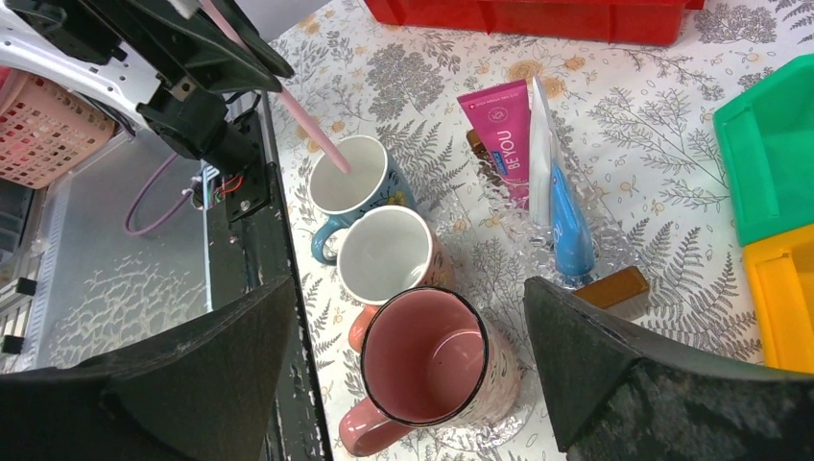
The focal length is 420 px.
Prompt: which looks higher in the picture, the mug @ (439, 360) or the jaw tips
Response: the jaw tips

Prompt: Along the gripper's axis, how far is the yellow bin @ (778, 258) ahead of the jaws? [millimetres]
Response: 80

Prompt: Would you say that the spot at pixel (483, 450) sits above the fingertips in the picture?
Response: no

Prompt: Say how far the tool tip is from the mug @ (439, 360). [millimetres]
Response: 235

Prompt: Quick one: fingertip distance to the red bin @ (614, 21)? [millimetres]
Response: 406

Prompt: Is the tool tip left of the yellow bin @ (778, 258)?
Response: yes

